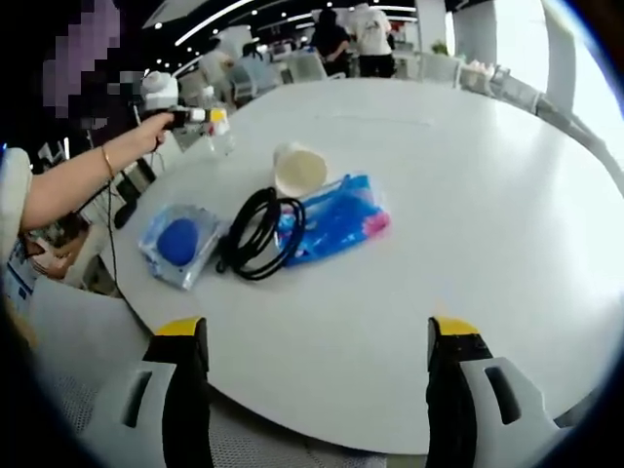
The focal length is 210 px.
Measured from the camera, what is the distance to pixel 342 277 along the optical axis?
7.84 inches

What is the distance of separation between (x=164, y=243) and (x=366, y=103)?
60.9 cm

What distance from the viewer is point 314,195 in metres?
0.281

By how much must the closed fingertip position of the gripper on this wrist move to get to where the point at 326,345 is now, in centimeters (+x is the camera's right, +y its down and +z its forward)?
(-0.3, 4.5, 3.1)

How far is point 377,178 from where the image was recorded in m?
0.285

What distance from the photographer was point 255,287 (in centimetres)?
20.9

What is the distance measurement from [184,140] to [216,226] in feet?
8.901

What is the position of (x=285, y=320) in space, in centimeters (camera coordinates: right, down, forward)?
(-2.9, 8.5, 18.1)

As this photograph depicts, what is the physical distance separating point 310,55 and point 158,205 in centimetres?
219.3

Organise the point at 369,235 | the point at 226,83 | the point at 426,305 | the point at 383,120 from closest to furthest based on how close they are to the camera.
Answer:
1. the point at 426,305
2. the point at 369,235
3. the point at 383,120
4. the point at 226,83

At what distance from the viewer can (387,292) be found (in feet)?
0.591

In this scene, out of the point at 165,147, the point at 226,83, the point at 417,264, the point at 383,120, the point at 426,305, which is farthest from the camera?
the point at 226,83

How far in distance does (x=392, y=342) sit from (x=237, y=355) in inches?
5.64

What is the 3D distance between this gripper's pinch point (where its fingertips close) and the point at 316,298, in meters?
0.064

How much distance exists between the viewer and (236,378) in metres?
0.146

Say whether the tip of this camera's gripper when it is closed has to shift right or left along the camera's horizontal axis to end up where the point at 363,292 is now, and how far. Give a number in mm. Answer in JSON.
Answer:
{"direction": "right", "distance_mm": 33}

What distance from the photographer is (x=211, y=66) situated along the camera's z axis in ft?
6.413

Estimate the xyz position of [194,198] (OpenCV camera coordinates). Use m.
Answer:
(-0.236, -0.061, 0.349)

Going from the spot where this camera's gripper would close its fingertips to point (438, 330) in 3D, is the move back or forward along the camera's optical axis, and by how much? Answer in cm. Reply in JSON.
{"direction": "back", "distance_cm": 4.7}

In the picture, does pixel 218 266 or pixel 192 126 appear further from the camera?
pixel 192 126

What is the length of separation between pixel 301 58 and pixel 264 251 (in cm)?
250.8

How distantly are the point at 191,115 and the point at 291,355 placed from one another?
385 millimetres

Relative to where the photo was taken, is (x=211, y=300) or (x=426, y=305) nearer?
(x=426, y=305)

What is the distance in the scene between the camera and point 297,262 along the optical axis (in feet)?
0.703

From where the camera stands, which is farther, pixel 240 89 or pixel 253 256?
pixel 240 89

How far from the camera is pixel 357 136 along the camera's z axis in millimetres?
380

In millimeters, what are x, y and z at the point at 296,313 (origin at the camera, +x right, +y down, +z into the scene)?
(-18, 79, 183)
